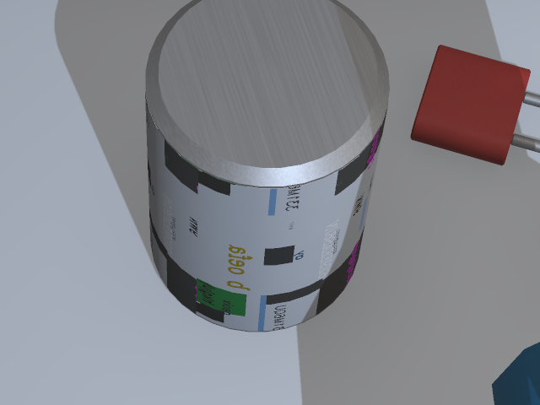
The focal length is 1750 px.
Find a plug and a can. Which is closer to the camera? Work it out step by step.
Plug: at (473, 105), depth ≈ 63.5 cm
Can: at (261, 155), depth ≈ 51.0 cm
Compare the depths: 51.0 < 63.5
Closer to the camera: can
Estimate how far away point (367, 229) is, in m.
0.624
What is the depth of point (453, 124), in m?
0.631
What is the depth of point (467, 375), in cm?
59.9
